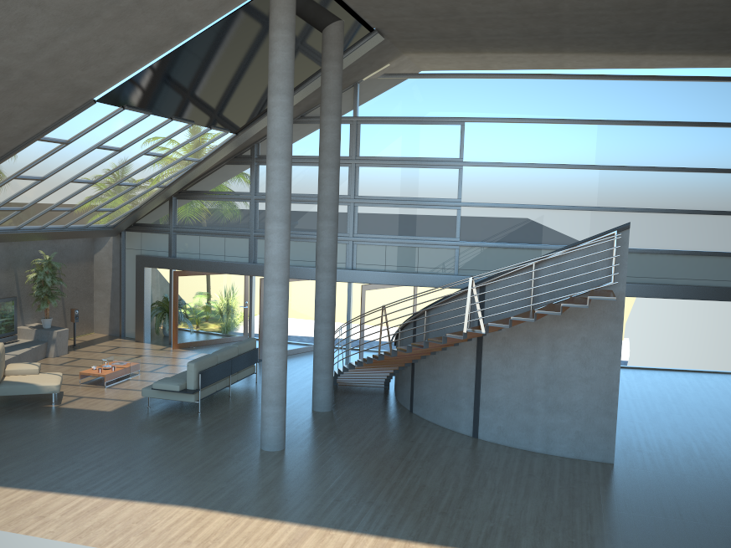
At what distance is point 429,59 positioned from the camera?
55.7ft

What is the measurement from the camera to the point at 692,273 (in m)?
16.1

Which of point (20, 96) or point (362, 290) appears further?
point (362, 290)

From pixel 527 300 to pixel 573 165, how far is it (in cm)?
575

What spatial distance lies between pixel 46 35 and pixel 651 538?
9.49 meters

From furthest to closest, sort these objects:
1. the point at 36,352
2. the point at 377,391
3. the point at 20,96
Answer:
1. the point at 36,352
2. the point at 377,391
3. the point at 20,96

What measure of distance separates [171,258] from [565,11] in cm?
1110

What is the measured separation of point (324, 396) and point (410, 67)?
8.48 meters

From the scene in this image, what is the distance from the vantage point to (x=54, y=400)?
527 inches

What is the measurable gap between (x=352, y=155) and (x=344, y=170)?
0.40 meters

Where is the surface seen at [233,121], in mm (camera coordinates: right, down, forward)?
(-2750, -3168, 15457)

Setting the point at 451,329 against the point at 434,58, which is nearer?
the point at 451,329

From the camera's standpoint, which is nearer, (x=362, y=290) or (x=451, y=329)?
(x=451, y=329)

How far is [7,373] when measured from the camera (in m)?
13.6

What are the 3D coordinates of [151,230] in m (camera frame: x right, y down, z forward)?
(-5.53, -1.13, 19.25)

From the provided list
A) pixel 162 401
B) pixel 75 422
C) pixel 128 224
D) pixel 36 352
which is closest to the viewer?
pixel 75 422

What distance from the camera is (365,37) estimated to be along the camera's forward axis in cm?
1421

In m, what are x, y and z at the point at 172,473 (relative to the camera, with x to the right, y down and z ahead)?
(-2.66, 2.74, 10.20)

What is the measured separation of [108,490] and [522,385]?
6223mm

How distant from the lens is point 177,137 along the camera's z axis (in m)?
14.8

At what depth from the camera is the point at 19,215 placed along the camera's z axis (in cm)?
1505

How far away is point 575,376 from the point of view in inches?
443

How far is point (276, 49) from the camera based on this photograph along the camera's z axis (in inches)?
421
